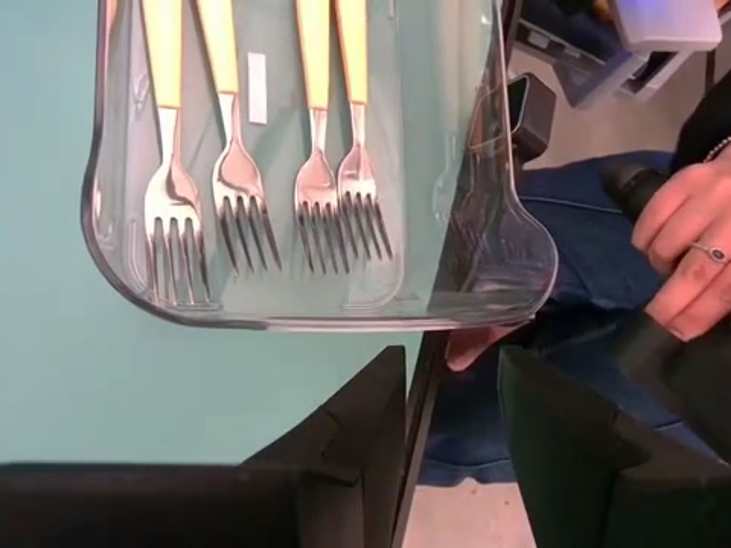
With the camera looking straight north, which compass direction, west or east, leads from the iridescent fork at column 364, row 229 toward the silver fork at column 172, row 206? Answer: west
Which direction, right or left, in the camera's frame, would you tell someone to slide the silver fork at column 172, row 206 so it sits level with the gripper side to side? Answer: right
